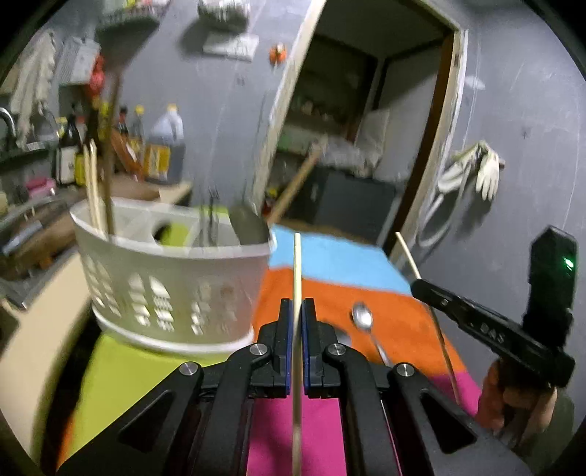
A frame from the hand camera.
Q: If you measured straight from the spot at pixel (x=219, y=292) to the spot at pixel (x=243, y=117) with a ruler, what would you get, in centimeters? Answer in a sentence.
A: The Euclidean distance from the spot at pixel (x=219, y=292) to the spot at pixel (x=243, y=117) measures 65.1 cm.
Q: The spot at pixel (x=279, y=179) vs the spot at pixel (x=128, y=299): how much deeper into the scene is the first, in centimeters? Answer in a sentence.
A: The spot at pixel (x=279, y=179) is more remote from the camera than the spot at pixel (x=128, y=299) by 179.2 cm.
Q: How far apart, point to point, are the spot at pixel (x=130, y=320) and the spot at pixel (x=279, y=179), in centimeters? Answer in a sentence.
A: The distance separating the spot at pixel (x=130, y=320) and the spot at pixel (x=279, y=179) is roughly 190.0 cm.
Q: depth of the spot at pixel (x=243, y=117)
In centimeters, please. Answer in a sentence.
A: From the lens, the spot at pixel (x=243, y=117) is about 62.0 cm away.
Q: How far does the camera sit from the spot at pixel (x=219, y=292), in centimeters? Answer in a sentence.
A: The distance from the camera to the spot at pixel (x=219, y=292) is 15.9 cm.
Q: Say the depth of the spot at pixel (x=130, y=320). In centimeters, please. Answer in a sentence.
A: Relative to the camera, the spot at pixel (x=130, y=320) sits at a depth of 15.4 cm.
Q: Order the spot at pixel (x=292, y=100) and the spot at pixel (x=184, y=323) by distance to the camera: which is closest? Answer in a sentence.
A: Measured from the camera, the closer of the spot at pixel (x=292, y=100) and the spot at pixel (x=184, y=323) is the spot at pixel (x=184, y=323).
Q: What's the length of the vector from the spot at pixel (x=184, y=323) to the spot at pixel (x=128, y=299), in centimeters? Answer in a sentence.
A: Between the spot at pixel (x=184, y=323) and the spot at pixel (x=128, y=299), the distance is 5.2 cm.
